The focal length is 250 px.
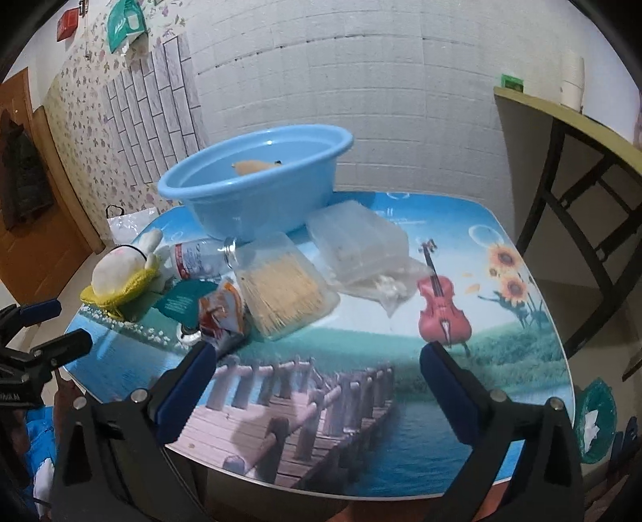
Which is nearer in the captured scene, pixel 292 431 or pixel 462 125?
pixel 292 431

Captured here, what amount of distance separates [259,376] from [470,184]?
0.73 meters

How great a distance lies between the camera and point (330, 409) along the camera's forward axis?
13.7cm

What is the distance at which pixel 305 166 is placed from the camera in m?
0.20

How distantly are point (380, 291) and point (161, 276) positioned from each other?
0.25 m

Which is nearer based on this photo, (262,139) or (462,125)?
(262,139)

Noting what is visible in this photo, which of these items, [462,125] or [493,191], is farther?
[493,191]

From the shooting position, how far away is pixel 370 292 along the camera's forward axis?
195mm

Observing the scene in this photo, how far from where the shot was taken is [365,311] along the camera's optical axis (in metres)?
0.19

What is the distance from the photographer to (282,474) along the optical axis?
0.11m

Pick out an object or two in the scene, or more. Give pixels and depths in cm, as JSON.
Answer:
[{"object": "toothpick box", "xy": [285, 289], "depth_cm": 19.9}, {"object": "blue basin", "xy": [257, 189], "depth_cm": 20.0}]

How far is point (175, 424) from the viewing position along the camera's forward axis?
2.37 inches

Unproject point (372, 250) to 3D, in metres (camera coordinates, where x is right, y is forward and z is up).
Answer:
(0.038, 0.174, 0.015)

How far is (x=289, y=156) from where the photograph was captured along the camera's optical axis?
364 mm

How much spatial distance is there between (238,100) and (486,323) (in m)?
0.80

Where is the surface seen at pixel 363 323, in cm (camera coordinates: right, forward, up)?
(3.4, 18.2, -4.0)

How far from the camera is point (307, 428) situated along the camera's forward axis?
0.13 m

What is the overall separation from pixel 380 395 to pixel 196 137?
92.7 centimetres
